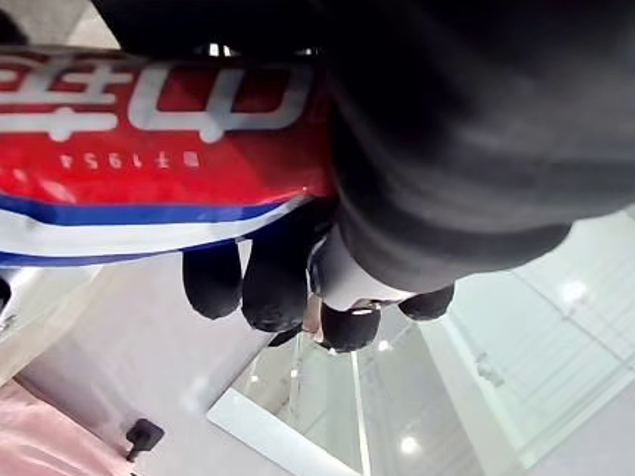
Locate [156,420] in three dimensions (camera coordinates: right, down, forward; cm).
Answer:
(-33.2, 38.1, 93.1)

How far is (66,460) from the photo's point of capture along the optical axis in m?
0.898

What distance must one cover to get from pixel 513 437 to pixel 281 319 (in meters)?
1.007

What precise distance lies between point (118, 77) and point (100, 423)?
1.008 metres

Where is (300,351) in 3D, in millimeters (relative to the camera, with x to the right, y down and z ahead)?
(-34, 234, 903)

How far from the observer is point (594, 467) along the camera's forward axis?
93.9cm

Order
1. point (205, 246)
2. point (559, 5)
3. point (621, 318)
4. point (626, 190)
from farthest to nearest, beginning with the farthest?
1. point (621, 318)
2. point (205, 246)
3. point (626, 190)
4. point (559, 5)

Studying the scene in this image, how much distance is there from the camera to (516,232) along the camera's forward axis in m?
0.070

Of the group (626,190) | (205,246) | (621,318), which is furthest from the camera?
(621,318)

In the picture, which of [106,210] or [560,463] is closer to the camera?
[106,210]

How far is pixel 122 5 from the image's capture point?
0.234 feet

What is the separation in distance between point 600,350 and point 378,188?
1.027m

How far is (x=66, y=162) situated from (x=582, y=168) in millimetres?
75

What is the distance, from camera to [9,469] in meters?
0.910

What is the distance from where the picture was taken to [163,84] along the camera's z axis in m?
0.075

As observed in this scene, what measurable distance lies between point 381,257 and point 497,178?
26mm

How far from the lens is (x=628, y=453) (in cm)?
93.0

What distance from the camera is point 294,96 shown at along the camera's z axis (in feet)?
0.252

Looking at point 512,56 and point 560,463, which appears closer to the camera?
point 512,56

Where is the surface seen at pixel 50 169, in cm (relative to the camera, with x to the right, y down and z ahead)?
(-4.1, -1.0, 7.0)

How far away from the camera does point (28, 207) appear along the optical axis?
0.240 ft

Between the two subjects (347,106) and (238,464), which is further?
(238,464)

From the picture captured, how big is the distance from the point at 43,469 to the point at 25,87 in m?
1.093
